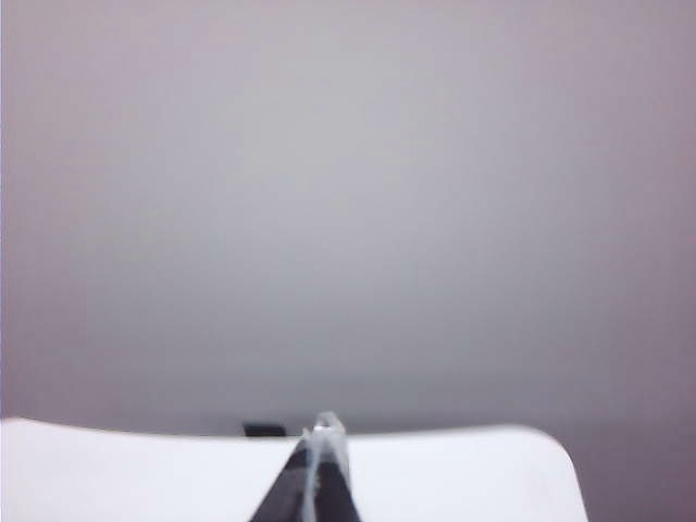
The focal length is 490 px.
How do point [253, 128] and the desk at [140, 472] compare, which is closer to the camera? the desk at [140, 472]
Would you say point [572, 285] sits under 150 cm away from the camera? yes
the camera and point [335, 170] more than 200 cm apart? no
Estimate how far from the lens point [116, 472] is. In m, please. 0.533 m
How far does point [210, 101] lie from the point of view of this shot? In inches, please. 30.3 in
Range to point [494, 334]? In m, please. 0.812 m
